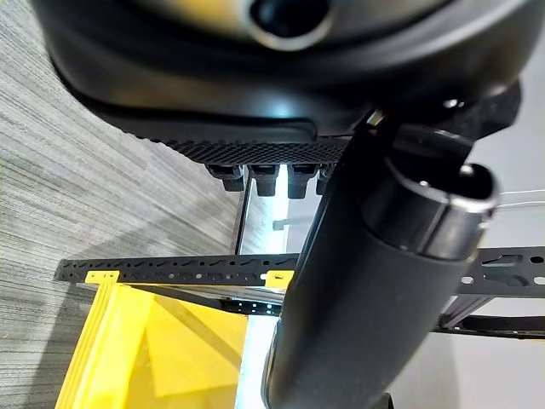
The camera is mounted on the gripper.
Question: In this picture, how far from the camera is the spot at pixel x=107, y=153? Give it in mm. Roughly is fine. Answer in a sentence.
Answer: The scene depth at the spot at pixel x=107, y=153 is 612 millimetres.

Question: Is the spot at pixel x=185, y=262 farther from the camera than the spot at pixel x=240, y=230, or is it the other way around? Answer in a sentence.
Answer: Between the spot at pixel x=240, y=230 and the spot at pixel x=185, y=262, the one that lies farther from the camera is the spot at pixel x=240, y=230.

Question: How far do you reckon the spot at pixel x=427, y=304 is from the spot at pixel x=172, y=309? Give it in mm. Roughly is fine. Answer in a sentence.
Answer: A straight line from the spot at pixel x=427, y=304 to the spot at pixel x=172, y=309 would be 570 millimetres long.

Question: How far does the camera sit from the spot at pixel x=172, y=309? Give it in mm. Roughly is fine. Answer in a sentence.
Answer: The distance from the camera to the spot at pixel x=172, y=309 comes out to 533 millimetres.

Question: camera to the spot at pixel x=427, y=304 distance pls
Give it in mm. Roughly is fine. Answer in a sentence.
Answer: In this image, the depth of the spot at pixel x=427, y=304 is roughly 61 millimetres.

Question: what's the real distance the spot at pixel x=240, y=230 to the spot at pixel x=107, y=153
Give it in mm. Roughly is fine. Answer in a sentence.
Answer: distance from the spot at pixel x=240, y=230 to the spot at pixel x=107, y=153 is roughly 553 millimetres

